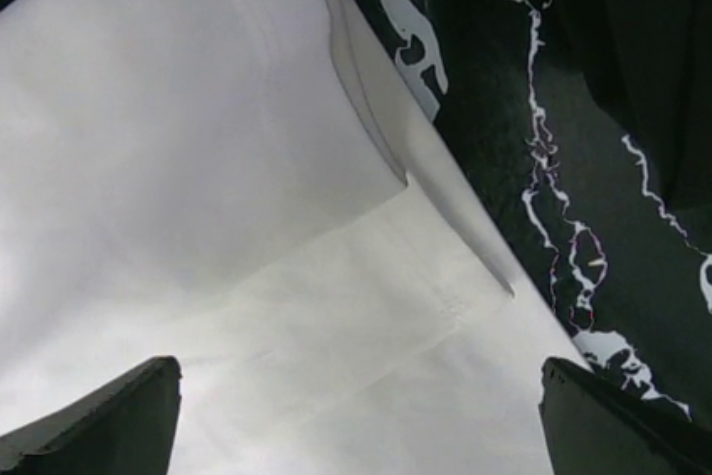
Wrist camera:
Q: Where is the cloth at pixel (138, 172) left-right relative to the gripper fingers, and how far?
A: 5.8 centimetres to the left.
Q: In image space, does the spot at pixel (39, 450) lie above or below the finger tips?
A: Below.
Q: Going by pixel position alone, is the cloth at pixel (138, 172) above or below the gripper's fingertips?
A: Above.
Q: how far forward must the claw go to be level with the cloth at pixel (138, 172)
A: 5.6 centimetres.
